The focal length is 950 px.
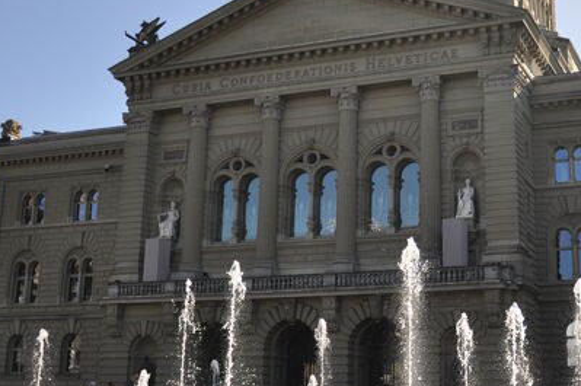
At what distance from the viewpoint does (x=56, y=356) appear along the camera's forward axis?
52.6 m

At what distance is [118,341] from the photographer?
45139 mm

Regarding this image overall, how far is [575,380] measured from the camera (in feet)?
130

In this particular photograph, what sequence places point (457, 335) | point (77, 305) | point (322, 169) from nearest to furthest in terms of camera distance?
point (457, 335), point (322, 169), point (77, 305)

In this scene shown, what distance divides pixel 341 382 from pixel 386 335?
319 centimetres

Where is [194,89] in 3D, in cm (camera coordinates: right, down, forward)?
(-471, -514, 4755)

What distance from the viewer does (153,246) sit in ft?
150

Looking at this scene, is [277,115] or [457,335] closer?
[457,335]

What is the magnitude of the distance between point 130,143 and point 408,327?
58.5ft

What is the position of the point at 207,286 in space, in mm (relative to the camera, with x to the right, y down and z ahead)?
(-3637, 4126, 43339)

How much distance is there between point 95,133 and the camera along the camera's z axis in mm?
54297

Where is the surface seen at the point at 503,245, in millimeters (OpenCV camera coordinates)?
(8701, 2171, 38331)

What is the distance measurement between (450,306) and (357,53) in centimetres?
1280

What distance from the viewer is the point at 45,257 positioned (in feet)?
179

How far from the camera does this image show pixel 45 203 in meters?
55.5

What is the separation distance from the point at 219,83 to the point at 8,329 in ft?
62.2

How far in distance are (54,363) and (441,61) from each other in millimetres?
26510

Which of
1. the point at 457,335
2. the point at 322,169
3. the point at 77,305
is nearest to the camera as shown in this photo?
the point at 457,335

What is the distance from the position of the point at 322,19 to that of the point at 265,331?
14.8m

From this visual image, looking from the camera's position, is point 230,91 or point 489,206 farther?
point 230,91

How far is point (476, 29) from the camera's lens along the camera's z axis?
40.6 m

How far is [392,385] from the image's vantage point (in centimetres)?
4124

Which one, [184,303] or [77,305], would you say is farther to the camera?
[77,305]
